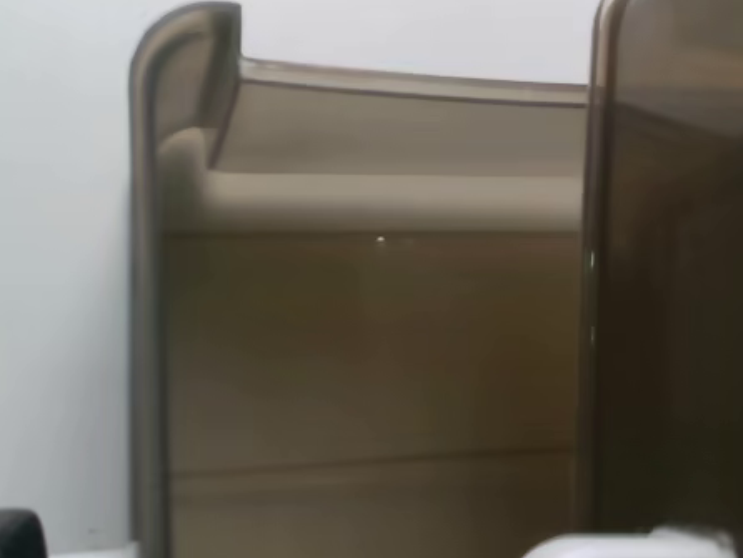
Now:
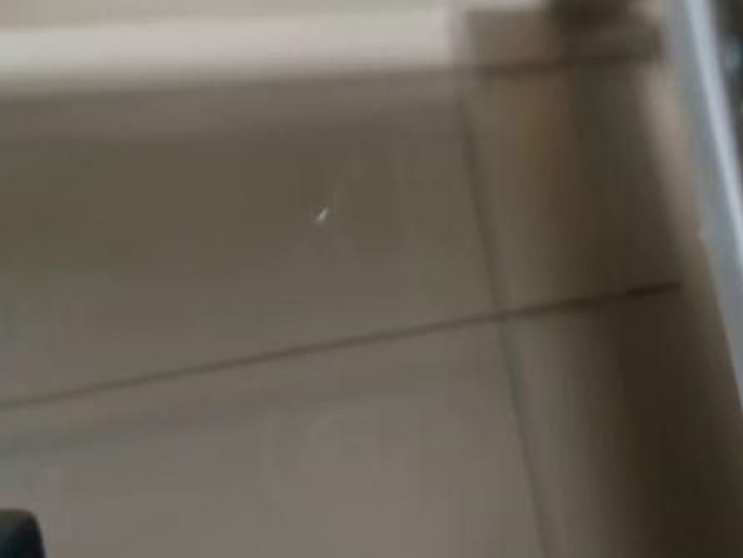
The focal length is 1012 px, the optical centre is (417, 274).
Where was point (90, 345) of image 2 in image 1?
[313, 425]
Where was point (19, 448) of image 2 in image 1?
[251, 502]
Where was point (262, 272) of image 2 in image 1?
[450, 380]
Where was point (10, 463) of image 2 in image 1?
[244, 513]
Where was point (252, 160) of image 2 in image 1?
[454, 287]
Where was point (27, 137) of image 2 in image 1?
[288, 253]
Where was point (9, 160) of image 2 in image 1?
[272, 270]
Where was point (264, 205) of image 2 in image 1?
[459, 325]
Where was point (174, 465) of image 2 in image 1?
[363, 530]
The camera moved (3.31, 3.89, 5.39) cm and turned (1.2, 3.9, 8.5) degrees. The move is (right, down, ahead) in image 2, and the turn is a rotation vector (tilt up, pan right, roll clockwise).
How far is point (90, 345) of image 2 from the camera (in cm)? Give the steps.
In image 1: (313, 425)
Lens distortion: small
Corrected for the turn = (313, 425) rotated by (-1.2, -3.9, -8.5) degrees = (268, 467)
Disparity in x = 268 − 90 = 178 px
Pixels from centre = 268 − 417 = -149 px
Depth = (focal length × move right − pixels from centre × move ahead) / disparity = (1012 × 3.31 − (-149) × 5.39) / 178 = (3349.72 − (-803.11)) / 178 = 4152.83 / 178 = 23.3 cm
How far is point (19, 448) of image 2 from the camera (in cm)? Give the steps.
In image 1: (251, 502)
Lens distortion: small
Corrected for the turn = (251, 502) rotated by (-1.2, -3.9, -8.5) degrees = (217, 555)
Disparity in x = 217 − 19 = 198 px
Pixels from centre = 217 − 417 = -200 px
Depth = (focal length × move right − pixels from centre × move ahead) / disparity = (1012 × 3.31 − (-200) × 5.39) / 198 = (3349.72 − (-1078)) / 198 = 4427.72 / 198 = 22.4 cm
